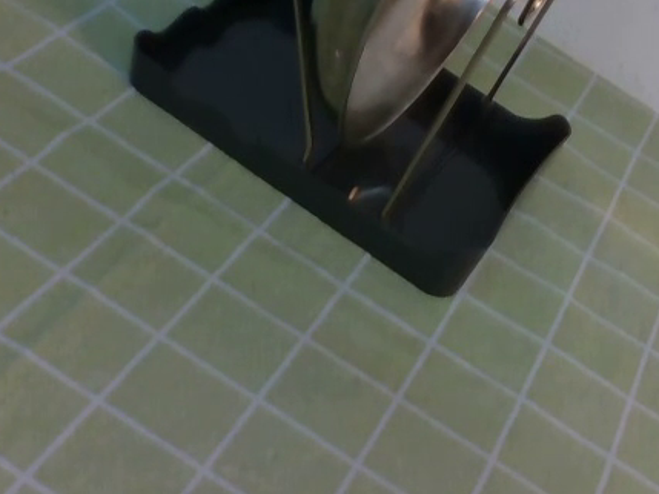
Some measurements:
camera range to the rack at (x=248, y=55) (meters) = 0.53
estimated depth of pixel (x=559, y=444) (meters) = 0.42
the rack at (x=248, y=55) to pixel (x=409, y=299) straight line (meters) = 0.18
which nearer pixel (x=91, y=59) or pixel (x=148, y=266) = pixel (x=148, y=266)
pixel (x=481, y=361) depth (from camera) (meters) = 0.44
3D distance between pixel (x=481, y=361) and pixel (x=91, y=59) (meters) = 0.25
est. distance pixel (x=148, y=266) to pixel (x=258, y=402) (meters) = 0.08
